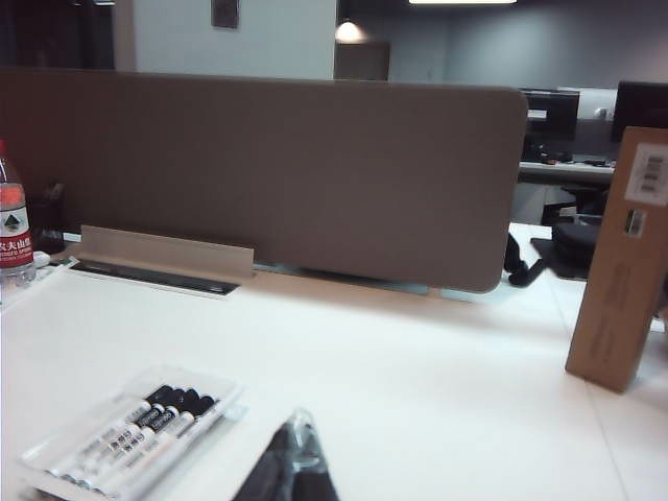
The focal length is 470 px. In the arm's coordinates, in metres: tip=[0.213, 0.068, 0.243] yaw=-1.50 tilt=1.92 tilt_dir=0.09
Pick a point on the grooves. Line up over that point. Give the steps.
Grooves: pixel (72, 453)
Where the gripper would land: below the image
Error right in the image: about -0.200 m
Error up in the image: about 0.251 m
Image right, in the arm's axes = (cos(yaw), sin(yaw)) = (cos(-1.50), sin(-1.50)) = (0.071, -0.997)
Image up, in the arm's axes = (-sin(yaw), cos(yaw)) = (0.997, 0.071)
Move = error right * image right + error up * image up = -0.200 * (0.071, -0.997) + 0.251 * (0.997, 0.071) = (0.236, 0.217) m
Target = tip + move = (0.213, 0.068) + (0.236, 0.217) = (0.449, 0.285) m
Distance to move = sqrt(0.236^2 + 0.217^2) = 0.321 m
Lined up already (within 0.02 m)? 0.321 >= 0.02, so no
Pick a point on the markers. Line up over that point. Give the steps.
Markers: pixel (136, 434)
Where the gripper would land: below the image
Error right in the image: about -0.160 m
Error up in the image: about 0.278 m
Image right, in the arm's axes = (cos(yaw), sin(yaw)) = (cos(-1.50), sin(-1.50)) = (0.071, -0.997)
Image up, in the arm's axes = (-sin(yaw), cos(yaw)) = (0.997, 0.071)
Move = error right * image right + error up * image up = -0.160 * (0.071, -0.997) + 0.278 * (0.997, 0.071) = (0.266, 0.179) m
Target = tip + move = (0.213, 0.068) + (0.266, 0.179) = (0.479, 0.247) m
Distance to move = sqrt(0.266^2 + 0.179^2) = 0.321 m
Lined up already (within 0.02 m)? 0.321 >= 0.02, so no
